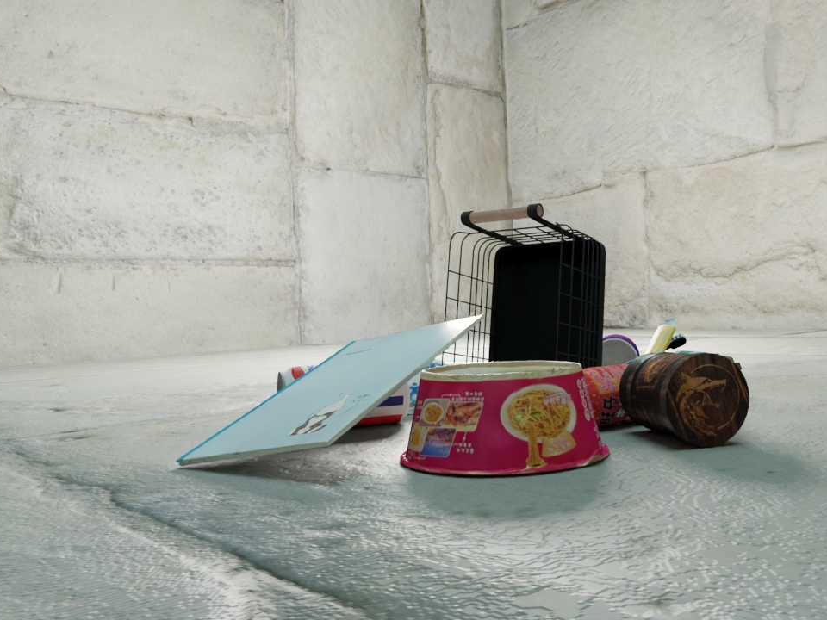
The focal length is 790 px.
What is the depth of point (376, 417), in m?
0.82
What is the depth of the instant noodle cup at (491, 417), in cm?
67.3
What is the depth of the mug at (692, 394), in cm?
72.8
